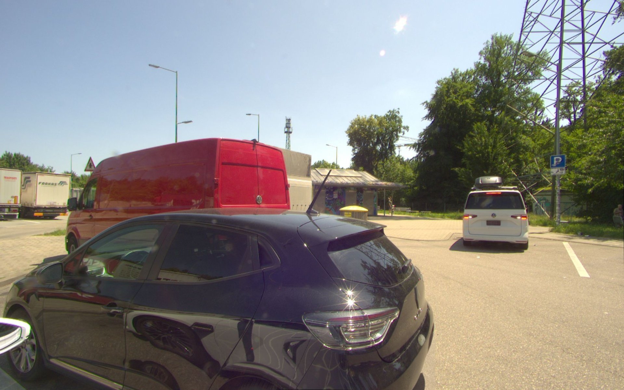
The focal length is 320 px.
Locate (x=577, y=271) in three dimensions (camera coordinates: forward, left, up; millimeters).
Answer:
(6938, -5758, -1477)

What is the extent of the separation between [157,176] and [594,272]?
29.9 feet

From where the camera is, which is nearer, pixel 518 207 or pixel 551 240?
pixel 518 207

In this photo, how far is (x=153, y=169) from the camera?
19.5 ft

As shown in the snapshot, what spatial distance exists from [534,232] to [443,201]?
37188mm

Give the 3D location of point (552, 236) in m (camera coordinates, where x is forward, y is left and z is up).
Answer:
(14.03, -10.55, -1.49)

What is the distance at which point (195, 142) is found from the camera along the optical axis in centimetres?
529

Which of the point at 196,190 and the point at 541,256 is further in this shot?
the point at 541,256

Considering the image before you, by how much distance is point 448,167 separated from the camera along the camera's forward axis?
4829 centimetres

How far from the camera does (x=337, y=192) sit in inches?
1167

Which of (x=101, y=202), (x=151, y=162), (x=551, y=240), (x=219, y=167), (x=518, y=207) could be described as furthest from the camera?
(x=551, y=240)

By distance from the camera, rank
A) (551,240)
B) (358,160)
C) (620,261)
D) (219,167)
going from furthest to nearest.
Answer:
(358,160)
(551,240)
(620,261)
(219,167)

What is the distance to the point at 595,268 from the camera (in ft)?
23.8

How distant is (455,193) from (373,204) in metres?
24.5

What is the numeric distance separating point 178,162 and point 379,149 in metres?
64.0

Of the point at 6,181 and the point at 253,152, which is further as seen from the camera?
the point at 6,181

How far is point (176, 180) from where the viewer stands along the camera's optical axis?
17.9ft

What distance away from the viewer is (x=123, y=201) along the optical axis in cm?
653

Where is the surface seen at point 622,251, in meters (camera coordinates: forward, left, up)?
(9.76, -9.48, -1.50)

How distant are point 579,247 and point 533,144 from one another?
53.7 meters

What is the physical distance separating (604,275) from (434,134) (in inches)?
1819

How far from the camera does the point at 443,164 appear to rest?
48215 mm

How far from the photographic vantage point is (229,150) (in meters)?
5.13
